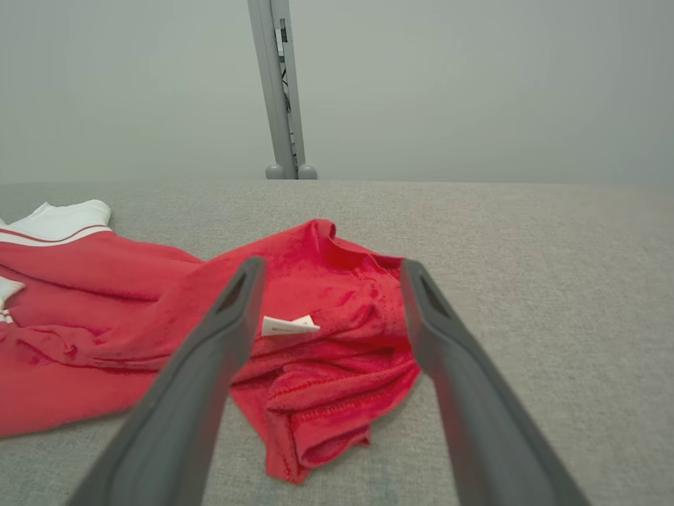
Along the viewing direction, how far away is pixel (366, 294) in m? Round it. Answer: 0.18 m.
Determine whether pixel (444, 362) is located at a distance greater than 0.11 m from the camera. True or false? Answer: False.
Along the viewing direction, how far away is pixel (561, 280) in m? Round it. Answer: 0.25 m.
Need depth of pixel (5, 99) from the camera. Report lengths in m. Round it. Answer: 0.70 m.
